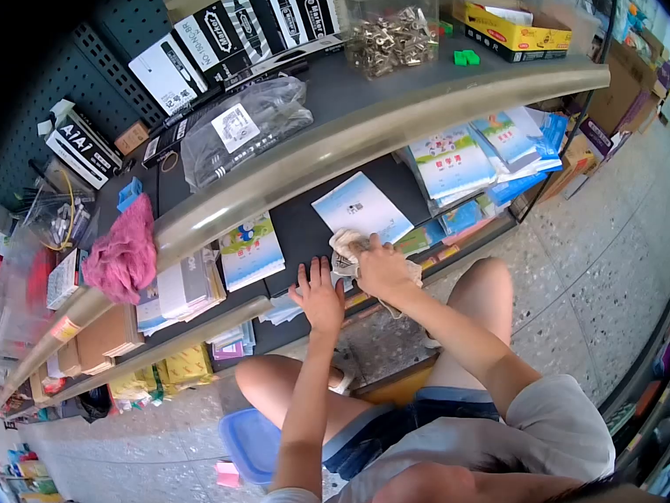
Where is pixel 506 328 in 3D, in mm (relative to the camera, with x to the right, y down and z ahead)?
(365, 160, 470)

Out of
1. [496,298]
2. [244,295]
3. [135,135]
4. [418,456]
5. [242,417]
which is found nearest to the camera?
[418,456]

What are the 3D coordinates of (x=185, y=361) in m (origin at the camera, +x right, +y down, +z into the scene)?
(-0.604, 0.443, 0.900)

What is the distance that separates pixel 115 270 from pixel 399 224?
508mm

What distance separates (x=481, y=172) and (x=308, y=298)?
0.454 m

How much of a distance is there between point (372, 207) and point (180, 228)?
0.417 metres

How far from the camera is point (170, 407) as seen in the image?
101.6 cm

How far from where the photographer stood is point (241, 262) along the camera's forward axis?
58.0 cm

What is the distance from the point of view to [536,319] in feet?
3.091

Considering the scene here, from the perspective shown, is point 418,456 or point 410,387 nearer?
point 418,456

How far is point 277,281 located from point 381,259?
0.237m

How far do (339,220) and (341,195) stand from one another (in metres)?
0.066

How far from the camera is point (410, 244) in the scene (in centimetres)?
97.1

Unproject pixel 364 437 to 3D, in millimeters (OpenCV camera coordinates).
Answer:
(61, 377, 452)

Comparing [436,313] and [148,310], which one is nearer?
[436,313]

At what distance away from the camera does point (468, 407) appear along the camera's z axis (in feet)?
1.426

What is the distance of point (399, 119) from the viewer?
0.802 ft

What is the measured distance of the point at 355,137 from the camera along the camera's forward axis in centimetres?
24.5

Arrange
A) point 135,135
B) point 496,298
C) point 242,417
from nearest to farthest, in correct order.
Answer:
point 135,135 < point 496,298 < point 242,417

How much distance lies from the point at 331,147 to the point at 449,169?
380 millimetres

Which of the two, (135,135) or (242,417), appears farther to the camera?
(242,417)

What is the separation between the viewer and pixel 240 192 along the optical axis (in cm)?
24.7

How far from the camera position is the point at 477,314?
1.643 ft
